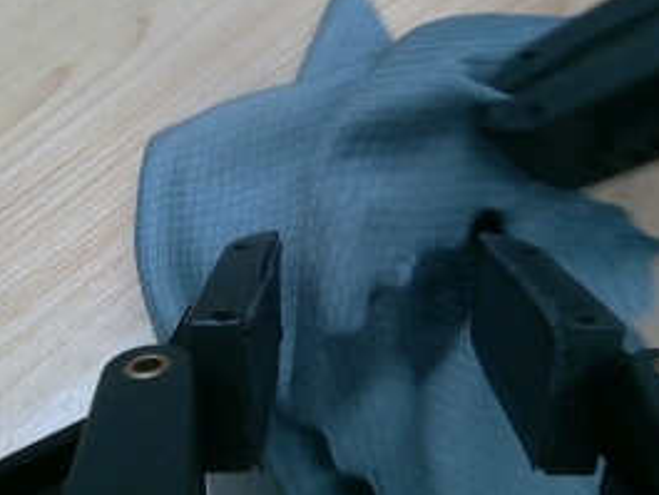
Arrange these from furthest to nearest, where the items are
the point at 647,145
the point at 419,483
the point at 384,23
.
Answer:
the point at 384,23, the point at 419,483, the point at 647,145

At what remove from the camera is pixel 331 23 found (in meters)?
0.170

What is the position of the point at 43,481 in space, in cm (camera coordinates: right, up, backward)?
(-3.4, -2.8, -6.4)

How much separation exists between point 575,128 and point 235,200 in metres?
0.080

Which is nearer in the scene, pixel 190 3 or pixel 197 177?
pixel 197 177

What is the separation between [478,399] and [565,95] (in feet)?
0.190

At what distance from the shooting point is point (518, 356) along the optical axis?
8.0cm

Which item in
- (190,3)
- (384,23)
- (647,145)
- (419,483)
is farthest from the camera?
(190,3)

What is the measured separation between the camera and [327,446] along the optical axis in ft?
0.327

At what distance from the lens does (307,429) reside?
0.101 meters

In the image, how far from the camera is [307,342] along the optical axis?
9.9 centimetres

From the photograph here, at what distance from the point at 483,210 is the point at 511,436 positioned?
43 millimetres

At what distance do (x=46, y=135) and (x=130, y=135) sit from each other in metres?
0.027

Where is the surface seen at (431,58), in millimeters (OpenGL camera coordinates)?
(17, 31, -89)

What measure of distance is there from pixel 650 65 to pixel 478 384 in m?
0.063

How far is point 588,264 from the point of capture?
0.360ft

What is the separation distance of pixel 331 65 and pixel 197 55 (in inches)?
1.92

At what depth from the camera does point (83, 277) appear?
14.3 cm

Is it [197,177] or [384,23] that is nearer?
[197,177]

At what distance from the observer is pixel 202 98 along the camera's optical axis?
17.1 centimetres

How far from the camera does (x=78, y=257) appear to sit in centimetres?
14.6

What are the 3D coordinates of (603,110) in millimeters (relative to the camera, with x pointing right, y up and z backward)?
(36, 18, -72)

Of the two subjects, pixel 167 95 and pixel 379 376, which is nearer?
pixel 379 376
